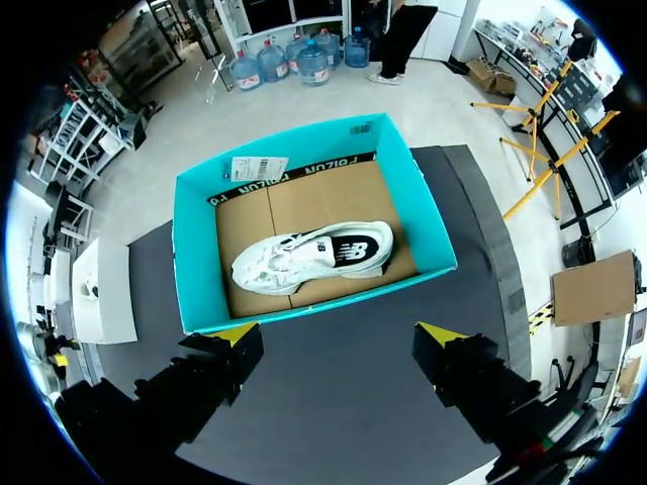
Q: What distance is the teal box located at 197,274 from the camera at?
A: 315 mm
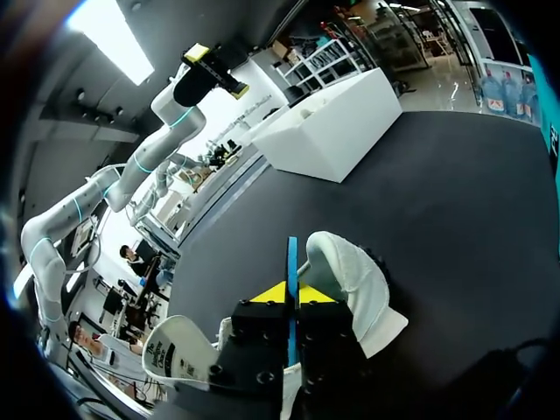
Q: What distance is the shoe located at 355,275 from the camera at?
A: 101 mm
